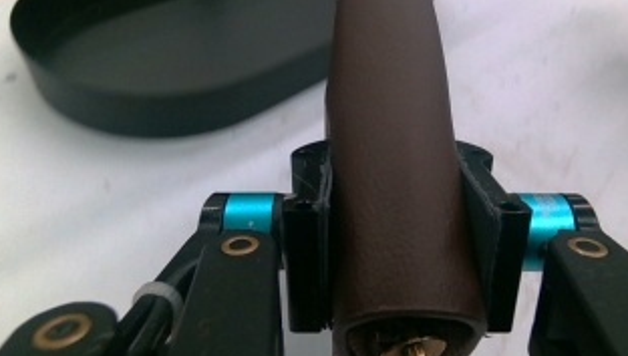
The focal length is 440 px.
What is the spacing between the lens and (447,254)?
0.272 ft

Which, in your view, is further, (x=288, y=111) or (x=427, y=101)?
(x=288, y=111)

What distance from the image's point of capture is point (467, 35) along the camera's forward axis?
337 millimetres

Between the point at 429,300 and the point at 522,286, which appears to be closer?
the point at 429,300

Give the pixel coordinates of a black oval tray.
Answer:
[123, 83]

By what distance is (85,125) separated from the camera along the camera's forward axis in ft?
0.735

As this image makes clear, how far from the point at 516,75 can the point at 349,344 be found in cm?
27.8

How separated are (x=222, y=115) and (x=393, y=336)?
16.9 cm

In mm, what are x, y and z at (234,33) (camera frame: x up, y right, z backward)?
(98, -53, -298)

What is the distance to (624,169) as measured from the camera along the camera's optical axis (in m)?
0.242

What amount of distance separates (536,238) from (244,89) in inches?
6.78

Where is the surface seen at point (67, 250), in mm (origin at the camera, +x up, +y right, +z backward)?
(-29, -98, -181)

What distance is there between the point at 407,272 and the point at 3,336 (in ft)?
0.491

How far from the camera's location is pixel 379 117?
3.91 inches

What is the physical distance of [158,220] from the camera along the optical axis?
0.194 m

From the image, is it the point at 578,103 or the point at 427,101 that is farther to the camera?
the point at 578,103

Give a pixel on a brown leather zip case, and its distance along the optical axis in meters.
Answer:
[391,143], 0.095 meters

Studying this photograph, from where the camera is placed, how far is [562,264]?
0.068 metres

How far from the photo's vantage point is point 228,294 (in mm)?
64
